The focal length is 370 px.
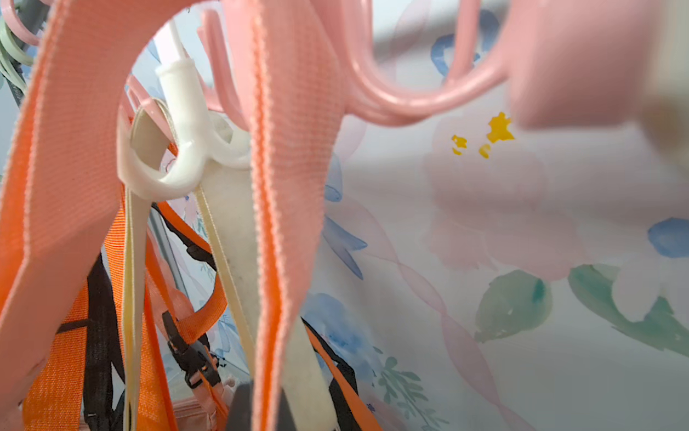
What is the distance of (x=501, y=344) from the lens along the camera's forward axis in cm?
38.4

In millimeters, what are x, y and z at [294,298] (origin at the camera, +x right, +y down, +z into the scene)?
(-10, 14, 68)

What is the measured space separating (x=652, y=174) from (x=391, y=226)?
0.633 feet

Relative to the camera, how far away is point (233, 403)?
3.33 inches

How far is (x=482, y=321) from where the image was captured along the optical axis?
1.264 feet

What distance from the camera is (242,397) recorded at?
3.37 inches

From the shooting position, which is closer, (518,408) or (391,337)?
(518,408)

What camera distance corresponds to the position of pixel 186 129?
0.415 ft

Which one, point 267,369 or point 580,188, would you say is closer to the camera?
point 267,369

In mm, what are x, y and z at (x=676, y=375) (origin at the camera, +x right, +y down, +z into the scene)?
(225, 103, 318)

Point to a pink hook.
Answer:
(392, 94)

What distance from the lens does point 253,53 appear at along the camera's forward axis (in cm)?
5.7

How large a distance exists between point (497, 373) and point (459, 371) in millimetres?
38

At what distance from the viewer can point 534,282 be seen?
0.345m

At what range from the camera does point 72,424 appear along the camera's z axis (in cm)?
23.2

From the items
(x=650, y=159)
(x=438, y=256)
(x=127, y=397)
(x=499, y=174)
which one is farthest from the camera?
(x=438, y=256)

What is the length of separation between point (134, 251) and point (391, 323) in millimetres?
344

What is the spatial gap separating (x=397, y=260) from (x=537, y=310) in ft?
0.408
